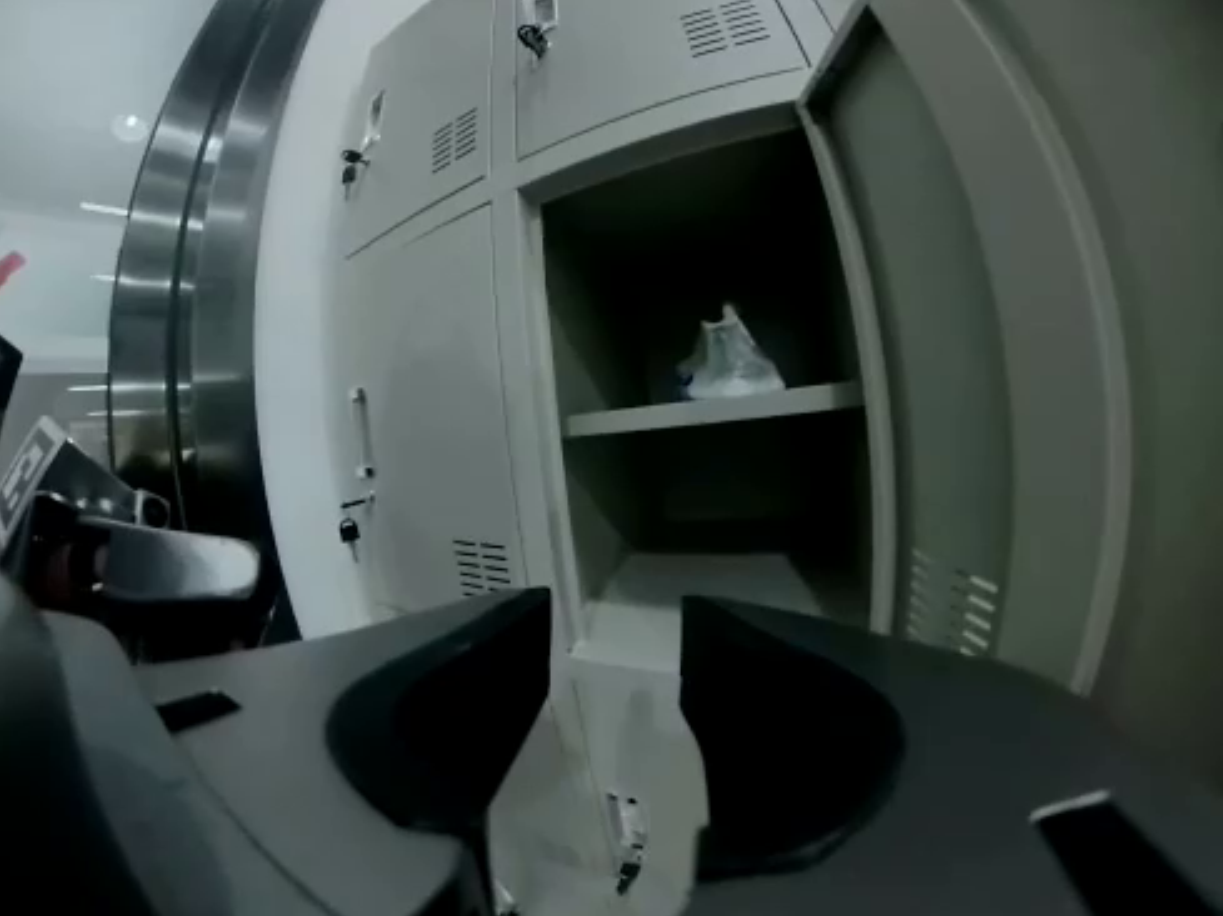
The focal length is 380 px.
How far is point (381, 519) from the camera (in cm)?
39.1
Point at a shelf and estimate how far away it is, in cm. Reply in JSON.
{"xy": [706, 411], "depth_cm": 30.5}
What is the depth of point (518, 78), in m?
0.305
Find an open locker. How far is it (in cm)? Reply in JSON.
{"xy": [681, 226], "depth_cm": 43.0}
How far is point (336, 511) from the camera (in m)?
0.431
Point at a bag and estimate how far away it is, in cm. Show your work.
Position in the image: (729, 354)
Endpoints: (687, 393), (756, 344)
Size in the image = √((756 - 687)² + (393 - 344)²) = 85 px
True size ≈ 7.9 cm
Distance from the camera = focal length × true size / size in the image = 380 × 7.9 / 85 = 35.3 cm
